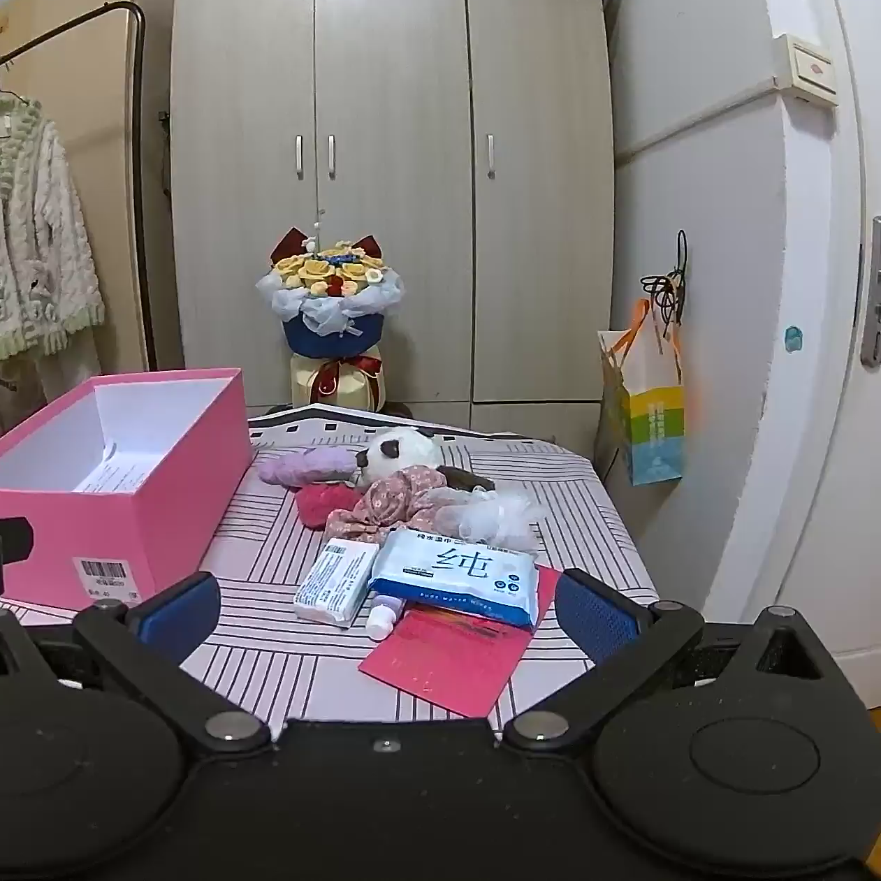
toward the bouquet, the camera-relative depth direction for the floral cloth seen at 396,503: farther
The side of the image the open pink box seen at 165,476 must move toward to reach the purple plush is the right.
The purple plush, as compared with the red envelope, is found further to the left in the image.
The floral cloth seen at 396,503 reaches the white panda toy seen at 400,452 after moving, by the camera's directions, 5 mm to the right, 45 mm up and 30 mm forward.
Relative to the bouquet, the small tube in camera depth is closer.
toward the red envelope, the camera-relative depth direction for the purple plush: closer
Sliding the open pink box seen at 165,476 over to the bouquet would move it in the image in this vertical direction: up.
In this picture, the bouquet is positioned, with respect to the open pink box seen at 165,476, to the right.
